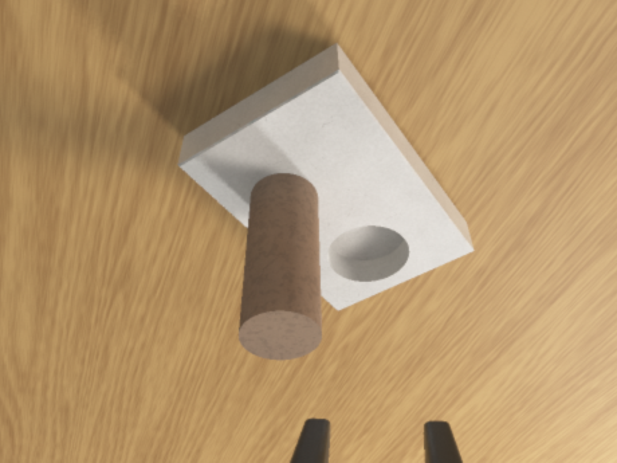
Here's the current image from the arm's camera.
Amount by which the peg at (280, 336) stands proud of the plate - 5 centimetres
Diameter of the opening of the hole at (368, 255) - 3 centimetres
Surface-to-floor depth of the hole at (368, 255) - 1 centimetre
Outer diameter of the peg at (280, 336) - 2 centimetres
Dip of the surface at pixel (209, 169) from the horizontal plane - 0°
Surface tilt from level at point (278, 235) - 90°
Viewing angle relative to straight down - 45°
